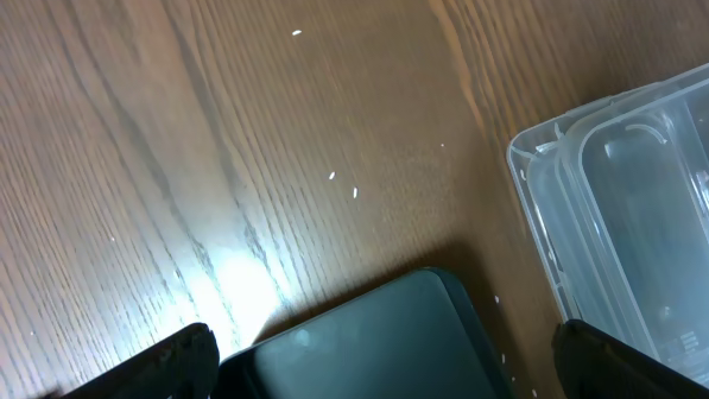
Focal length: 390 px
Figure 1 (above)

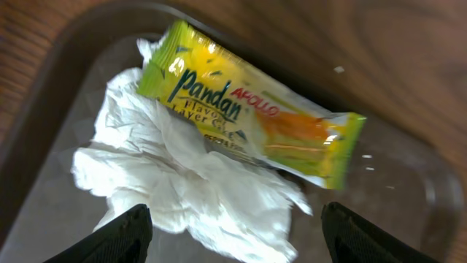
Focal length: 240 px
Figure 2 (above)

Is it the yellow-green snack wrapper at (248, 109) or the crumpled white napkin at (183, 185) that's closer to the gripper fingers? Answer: It's the crumpled white napkin.
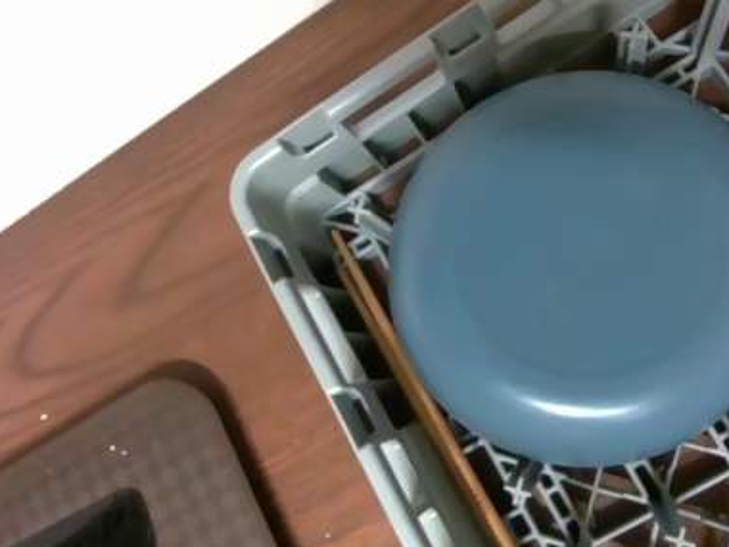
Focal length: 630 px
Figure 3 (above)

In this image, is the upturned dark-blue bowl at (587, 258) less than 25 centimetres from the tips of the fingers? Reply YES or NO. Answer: YES
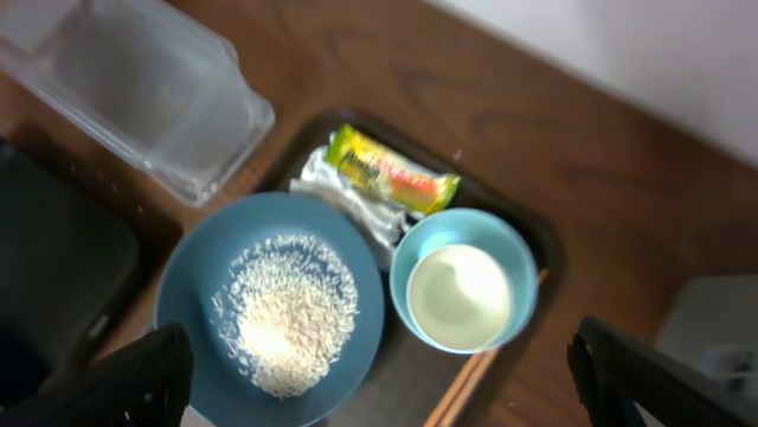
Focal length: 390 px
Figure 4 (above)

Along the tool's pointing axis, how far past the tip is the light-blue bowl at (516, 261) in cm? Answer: Something like 20.6 centimetres.
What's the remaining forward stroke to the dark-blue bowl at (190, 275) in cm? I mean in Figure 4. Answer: Something like 23.1 centimetres.
